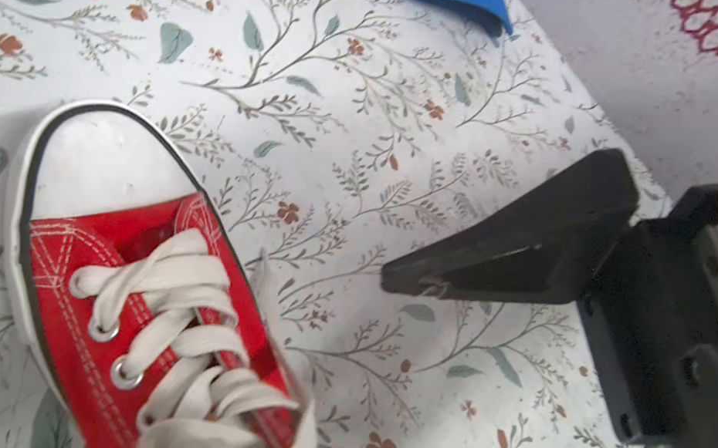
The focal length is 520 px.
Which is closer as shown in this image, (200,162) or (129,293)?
(129,293)

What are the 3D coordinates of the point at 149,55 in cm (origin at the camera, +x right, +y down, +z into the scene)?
(-11.4, -8.6, 26.7)

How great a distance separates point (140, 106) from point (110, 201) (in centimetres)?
6.2

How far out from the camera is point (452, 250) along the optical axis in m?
0.165

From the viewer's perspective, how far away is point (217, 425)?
0.144m

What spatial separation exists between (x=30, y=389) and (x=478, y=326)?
24.8cm

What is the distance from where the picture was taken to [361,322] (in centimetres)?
27.5

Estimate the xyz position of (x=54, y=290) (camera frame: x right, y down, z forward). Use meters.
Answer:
(-0.104, 0.021, 0.161)

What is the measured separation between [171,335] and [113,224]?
0.054 metres

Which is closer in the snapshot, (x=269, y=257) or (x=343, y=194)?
(x=269, y=257)

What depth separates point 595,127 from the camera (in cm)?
55.8

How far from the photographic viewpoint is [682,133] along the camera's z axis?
2.125 feet

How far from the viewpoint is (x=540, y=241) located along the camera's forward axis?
0.528 feet

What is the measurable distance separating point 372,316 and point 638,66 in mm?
513

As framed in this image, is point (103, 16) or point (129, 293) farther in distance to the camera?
point (103, 16)

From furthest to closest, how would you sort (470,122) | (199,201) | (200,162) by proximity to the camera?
(470,122), (200,162), (199,201)

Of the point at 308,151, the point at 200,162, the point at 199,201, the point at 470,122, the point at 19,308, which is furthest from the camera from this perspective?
the point at 470,122

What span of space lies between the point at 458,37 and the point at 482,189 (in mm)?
152

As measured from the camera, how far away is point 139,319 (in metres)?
0.166

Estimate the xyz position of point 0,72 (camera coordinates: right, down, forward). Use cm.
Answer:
(-16.3, -6.5, 21.1)

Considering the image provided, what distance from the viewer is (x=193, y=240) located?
7.45 inches

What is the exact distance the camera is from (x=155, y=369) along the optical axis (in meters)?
0.162

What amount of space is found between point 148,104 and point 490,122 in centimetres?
28.7
